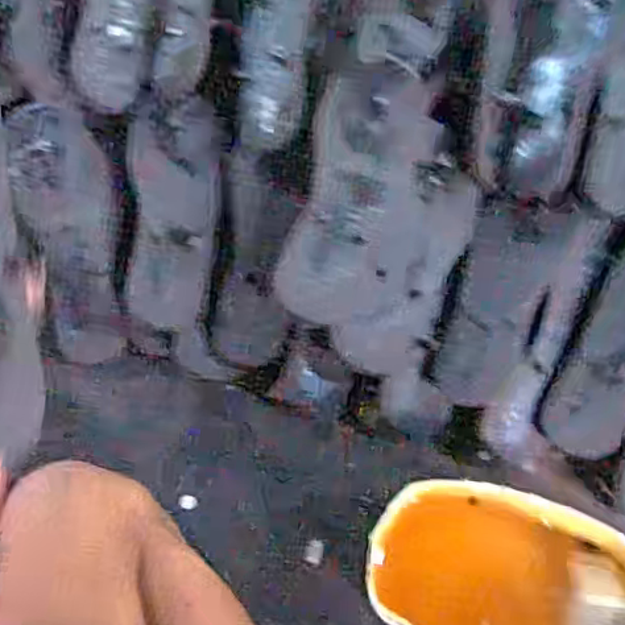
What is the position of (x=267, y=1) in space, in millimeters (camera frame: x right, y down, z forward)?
(-41, -287, 745)

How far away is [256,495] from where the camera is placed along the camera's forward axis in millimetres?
633

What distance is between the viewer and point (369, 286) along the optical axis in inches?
25.53

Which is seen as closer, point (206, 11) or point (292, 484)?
point (292, 484)

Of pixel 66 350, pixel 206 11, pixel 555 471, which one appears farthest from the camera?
pixel 206 11

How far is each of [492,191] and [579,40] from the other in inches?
6.54

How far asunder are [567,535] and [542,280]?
9.04 inches

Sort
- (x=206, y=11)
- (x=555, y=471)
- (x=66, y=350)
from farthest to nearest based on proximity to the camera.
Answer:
(x=206, y=11) → (x=66, y=350) → (x=555, y=471)

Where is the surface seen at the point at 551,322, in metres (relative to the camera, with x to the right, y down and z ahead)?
(0.207, 0.009, 0.635)

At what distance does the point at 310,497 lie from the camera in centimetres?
62.3

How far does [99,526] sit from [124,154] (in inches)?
14.11

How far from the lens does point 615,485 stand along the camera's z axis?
22.77 inches

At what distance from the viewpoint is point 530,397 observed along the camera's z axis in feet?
2.030

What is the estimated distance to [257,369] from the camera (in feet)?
2.179

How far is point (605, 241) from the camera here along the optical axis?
25.55 inches

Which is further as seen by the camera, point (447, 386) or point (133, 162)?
point (133, 162)

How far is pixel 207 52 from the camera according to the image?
741 mm

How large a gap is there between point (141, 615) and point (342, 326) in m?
0.288

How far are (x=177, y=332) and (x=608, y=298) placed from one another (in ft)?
1.250

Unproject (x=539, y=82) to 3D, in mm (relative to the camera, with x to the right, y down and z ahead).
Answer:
(209, -208, 705)

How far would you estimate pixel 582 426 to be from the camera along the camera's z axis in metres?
0.602

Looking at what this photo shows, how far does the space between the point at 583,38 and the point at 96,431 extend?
56.6cm
